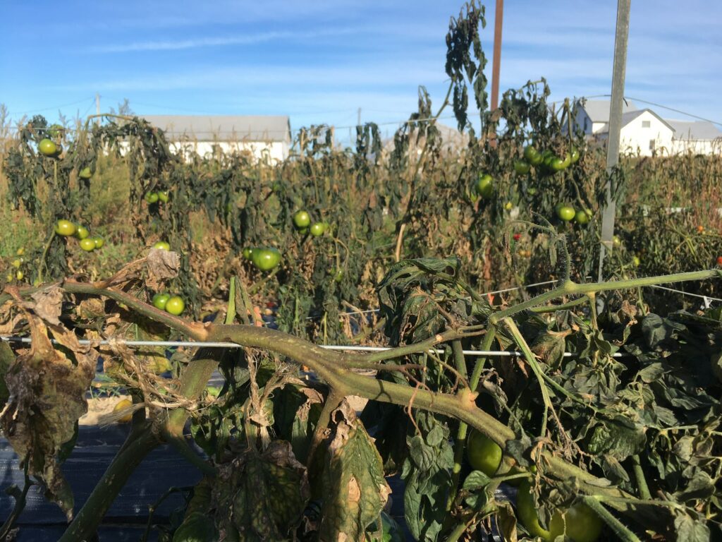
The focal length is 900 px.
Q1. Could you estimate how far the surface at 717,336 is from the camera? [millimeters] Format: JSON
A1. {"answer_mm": 955}

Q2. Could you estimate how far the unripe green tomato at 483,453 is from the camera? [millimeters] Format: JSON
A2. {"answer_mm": 973}

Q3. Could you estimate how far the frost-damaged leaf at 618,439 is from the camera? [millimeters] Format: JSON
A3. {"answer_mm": 938}

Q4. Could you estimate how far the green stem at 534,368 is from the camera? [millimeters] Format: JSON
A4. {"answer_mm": 941}

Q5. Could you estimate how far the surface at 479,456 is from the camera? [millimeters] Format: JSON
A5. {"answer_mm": 977}

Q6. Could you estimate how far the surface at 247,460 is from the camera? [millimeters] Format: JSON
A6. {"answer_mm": 969}

